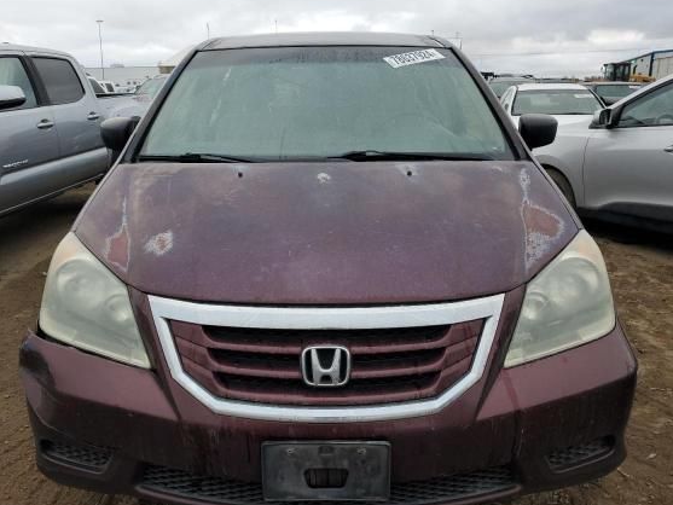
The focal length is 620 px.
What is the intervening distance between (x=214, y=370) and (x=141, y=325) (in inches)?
9.5

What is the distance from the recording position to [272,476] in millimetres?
1588

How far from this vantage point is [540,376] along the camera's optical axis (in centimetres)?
167

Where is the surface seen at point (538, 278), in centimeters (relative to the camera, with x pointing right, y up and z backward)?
(57, -7, -175)

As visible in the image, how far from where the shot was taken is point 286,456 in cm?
156

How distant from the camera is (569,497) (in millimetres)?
2210

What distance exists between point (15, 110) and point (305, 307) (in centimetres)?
430

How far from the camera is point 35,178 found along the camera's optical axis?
5.07 m

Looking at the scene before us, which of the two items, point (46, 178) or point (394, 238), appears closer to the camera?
point (394, 238)

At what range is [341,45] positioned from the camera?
295cm

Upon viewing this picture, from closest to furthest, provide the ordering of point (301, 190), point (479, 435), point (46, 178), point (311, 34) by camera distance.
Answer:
point (479, 435) → point (301, 190) → point (311, 34) → point (46, 178)

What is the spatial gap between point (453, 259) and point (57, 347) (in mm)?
1149

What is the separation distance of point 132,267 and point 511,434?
1.13 meters

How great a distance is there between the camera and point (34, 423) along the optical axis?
178 cm

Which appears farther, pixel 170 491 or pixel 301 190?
pixel 301 190

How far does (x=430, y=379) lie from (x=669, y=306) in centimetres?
307

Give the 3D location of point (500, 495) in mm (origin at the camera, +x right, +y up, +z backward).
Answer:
(442, -655, -1675)

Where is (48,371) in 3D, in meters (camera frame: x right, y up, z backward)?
(-0.81, -0.33, -1.73)

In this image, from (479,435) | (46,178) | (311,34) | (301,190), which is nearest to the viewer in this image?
(479,435)

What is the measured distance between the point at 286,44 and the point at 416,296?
182cm

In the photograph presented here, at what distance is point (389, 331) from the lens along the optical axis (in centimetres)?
161

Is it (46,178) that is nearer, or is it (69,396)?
(69,396)

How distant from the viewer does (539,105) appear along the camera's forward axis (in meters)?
8.58
